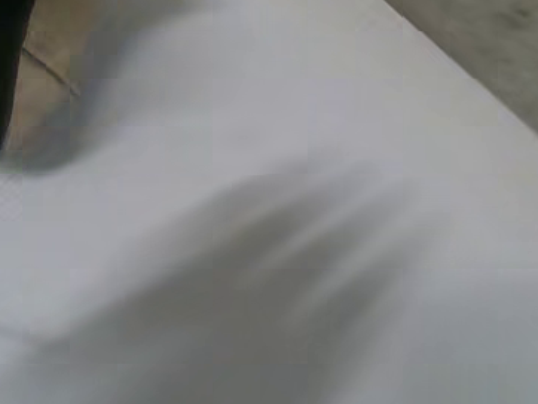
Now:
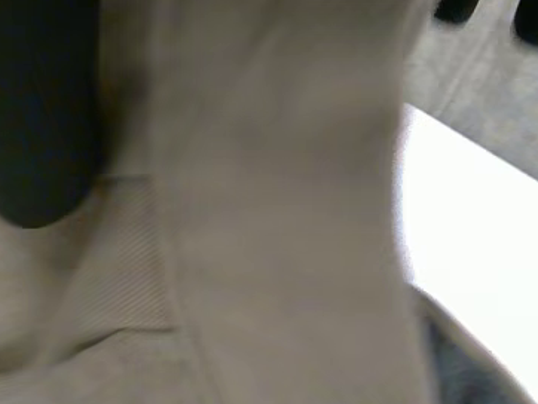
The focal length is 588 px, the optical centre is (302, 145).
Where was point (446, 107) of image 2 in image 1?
out of view
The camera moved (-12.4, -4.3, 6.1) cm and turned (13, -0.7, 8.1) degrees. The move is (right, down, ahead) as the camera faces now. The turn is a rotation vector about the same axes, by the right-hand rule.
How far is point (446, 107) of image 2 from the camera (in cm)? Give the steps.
Same point in image 1: out of view, so can't triangulate
Depth: about 62.8 cm
